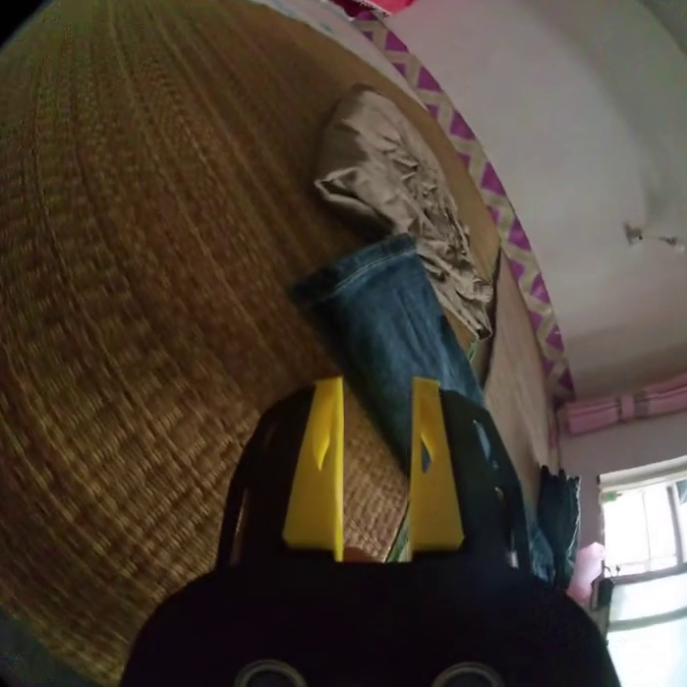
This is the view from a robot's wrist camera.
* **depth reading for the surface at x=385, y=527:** 21.1 centimetres
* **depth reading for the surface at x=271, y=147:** 25.0 centimetres
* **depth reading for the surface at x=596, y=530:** 108.7 centimetres
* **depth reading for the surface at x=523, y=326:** 136.2 centimetres
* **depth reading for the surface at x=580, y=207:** 135.2 centimetres
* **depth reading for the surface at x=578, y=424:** 168.8 centimetres
